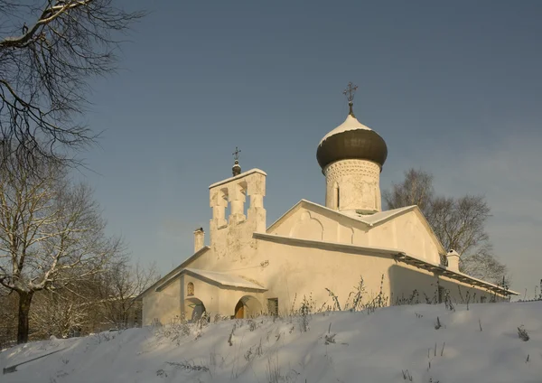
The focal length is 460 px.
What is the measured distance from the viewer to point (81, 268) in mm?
18188

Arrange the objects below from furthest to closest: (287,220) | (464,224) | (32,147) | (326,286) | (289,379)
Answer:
(464,224) → (287,220) → (326,286) → (32,147) → (289,379)

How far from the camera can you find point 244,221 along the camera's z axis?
17.6 metres

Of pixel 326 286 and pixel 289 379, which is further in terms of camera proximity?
pixel 326 286

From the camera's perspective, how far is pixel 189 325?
6.80m

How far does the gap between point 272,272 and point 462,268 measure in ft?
47.9

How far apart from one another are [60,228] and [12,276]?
267cm

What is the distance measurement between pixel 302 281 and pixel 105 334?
8.10 metres

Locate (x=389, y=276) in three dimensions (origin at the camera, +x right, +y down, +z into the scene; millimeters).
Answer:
(3567, 2563, 13820)

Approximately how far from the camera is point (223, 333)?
5.87m

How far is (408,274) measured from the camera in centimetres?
1445

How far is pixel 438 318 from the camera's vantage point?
4.19m

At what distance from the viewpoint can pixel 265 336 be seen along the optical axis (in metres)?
5.27

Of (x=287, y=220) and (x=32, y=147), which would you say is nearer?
(x=32, y=147)

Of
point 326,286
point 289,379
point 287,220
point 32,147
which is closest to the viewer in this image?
point 289,379

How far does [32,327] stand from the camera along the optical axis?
21156 mm

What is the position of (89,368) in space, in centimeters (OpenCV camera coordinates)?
(-256, 251, 652)

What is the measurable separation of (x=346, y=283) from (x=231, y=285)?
150 inches

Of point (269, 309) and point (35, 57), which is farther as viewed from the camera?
point (269, 309)

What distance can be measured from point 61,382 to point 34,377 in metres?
1.22

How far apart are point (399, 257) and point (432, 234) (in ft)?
31.7

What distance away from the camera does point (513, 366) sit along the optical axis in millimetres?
3254

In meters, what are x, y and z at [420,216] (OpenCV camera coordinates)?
(7.02, 1.17, 21.62)
